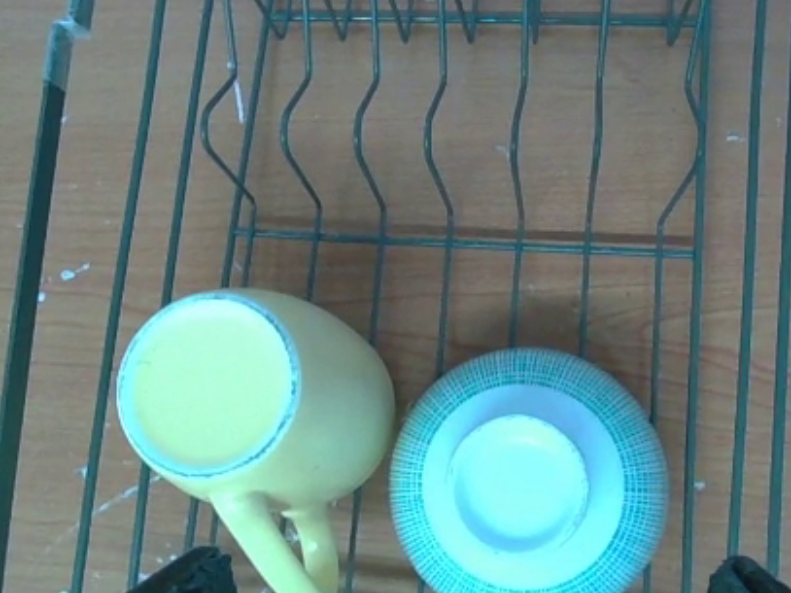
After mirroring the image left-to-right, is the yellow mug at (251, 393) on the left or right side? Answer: right
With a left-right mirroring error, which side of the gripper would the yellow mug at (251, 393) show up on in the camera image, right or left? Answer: right
